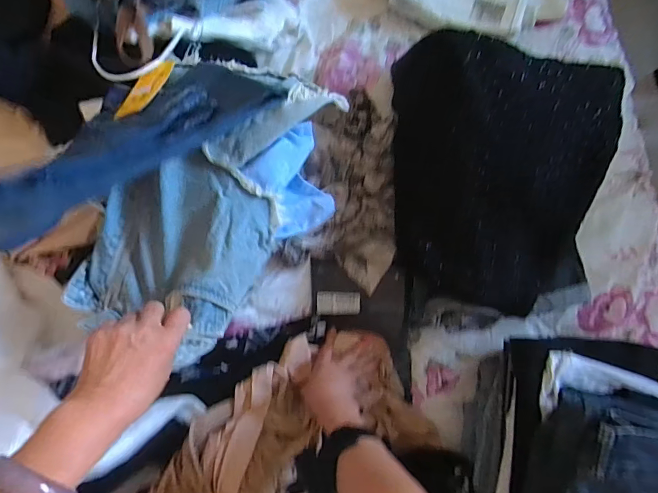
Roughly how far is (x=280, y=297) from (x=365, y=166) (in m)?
0.253

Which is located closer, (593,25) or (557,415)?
(557,415)

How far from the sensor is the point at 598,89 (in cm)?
54.6

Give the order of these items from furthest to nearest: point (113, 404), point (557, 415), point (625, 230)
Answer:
1. point (625, 230)
2. point (557, 415)
3. point (113, 404)

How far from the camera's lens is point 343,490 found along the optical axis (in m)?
0.409

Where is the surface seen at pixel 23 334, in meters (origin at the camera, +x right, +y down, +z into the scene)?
(-0.410, 0.117, 0.550)

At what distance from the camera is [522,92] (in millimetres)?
539

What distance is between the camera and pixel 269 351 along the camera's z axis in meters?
0.630

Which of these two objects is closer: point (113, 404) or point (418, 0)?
point (113, 404)

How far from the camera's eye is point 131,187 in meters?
0.519

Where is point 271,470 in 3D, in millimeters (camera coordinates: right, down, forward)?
(-75, 296, 537)

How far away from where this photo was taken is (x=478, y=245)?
554 mm

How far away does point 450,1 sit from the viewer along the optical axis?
698 millimetres

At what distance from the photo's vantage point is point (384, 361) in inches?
25.90

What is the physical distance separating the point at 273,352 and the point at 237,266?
8.15 inches

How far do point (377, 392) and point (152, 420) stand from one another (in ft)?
1.079

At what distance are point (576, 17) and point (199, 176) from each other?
0.739 metres

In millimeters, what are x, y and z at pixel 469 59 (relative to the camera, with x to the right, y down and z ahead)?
(189, -253, 546)

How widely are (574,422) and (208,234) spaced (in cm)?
46.8

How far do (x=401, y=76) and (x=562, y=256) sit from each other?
366 millimetres

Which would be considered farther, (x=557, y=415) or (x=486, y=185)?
(x=486, y=185)

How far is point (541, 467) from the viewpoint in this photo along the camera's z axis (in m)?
0.471

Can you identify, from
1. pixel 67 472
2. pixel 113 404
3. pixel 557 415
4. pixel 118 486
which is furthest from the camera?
pixel 118 486
